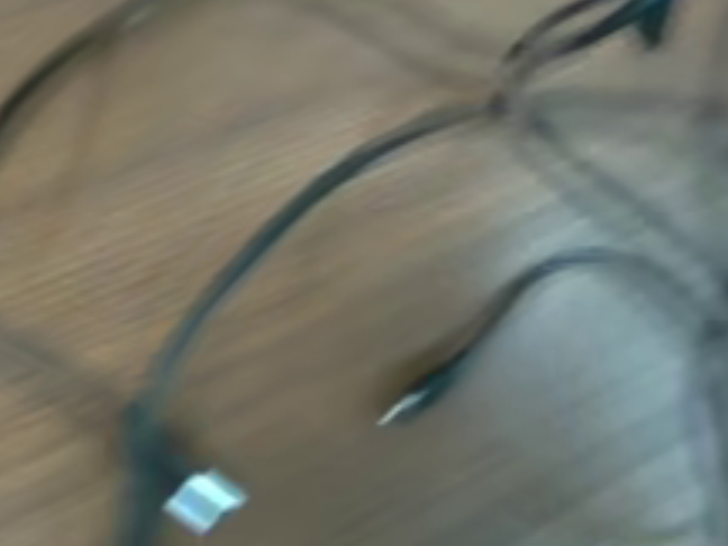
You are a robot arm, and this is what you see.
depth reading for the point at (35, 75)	27.8 cm
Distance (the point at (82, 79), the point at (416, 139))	9.5 cm
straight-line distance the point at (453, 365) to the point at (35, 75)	13.5 cm
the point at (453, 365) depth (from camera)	30.3 cm
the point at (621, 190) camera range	34.0 cm
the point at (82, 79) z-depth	28.3 cm
